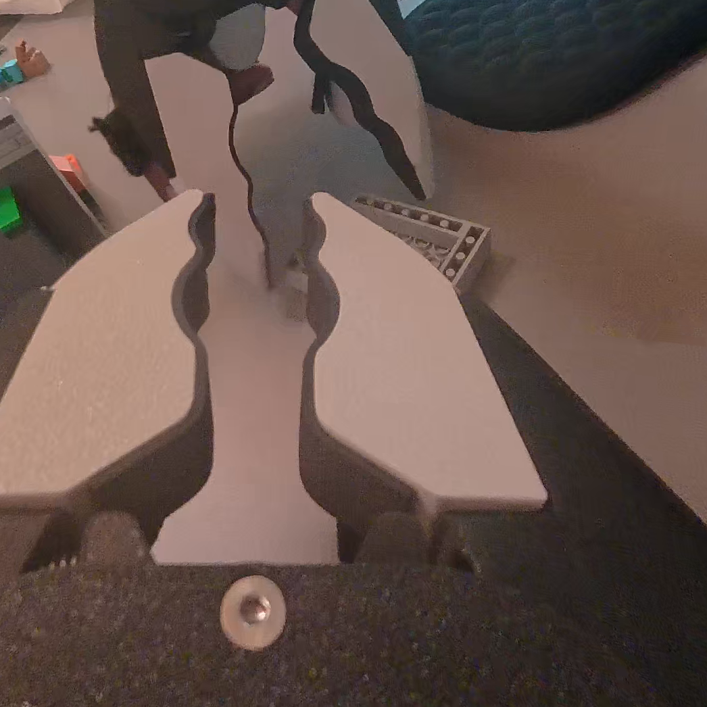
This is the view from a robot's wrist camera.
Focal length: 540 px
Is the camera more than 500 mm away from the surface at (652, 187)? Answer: no
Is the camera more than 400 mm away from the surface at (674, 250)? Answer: no
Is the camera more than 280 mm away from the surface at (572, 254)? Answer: no
